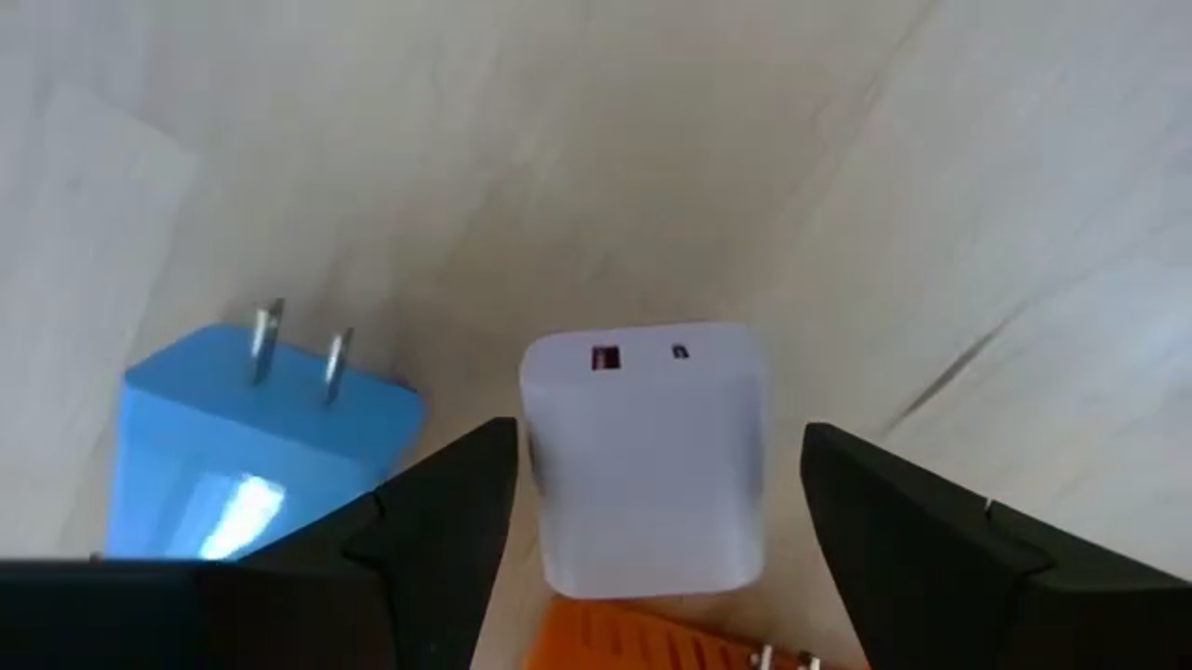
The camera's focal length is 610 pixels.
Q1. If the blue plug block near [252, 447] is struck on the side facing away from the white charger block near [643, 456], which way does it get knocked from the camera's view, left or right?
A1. Right

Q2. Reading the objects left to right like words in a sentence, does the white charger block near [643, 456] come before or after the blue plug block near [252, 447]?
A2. After

